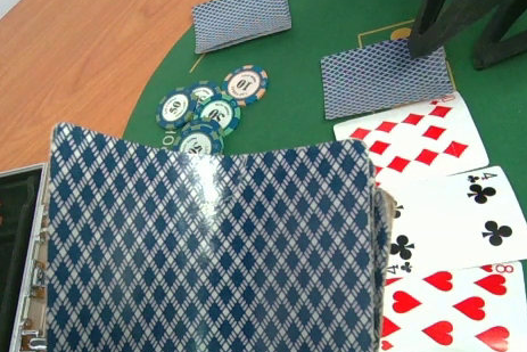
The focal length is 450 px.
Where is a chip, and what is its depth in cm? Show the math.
Pixel: (247, 82)
Edges: (233, 97), (262, 68)
Size in the image = sqrt((262 - 233)**2 + (97 - 68)**2) = 41 px
True size ~ 3.4 cm
Depth = focal length * true size / size in the image = 450 * 3.4 / 41 = 37.3 cm
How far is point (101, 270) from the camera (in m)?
0.070
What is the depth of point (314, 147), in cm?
7.4
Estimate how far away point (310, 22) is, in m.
0.371
